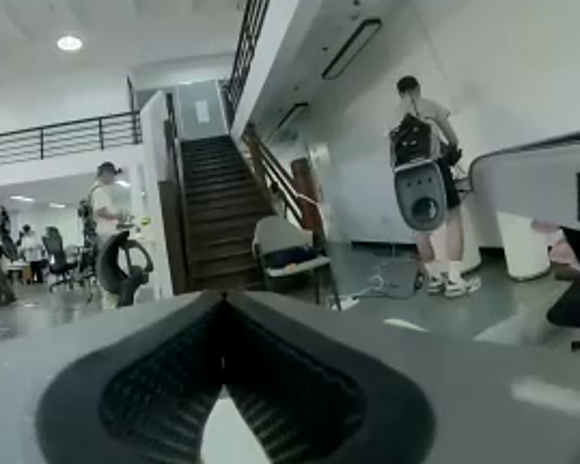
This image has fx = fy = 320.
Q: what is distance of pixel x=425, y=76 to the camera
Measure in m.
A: 2.835
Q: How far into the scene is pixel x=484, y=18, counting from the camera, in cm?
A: 203.0
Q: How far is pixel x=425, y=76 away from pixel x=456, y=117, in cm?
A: 50.5
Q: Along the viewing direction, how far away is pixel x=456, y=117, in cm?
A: 270.2
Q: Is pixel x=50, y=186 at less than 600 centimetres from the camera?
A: yes
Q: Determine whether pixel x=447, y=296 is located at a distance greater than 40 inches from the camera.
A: yes
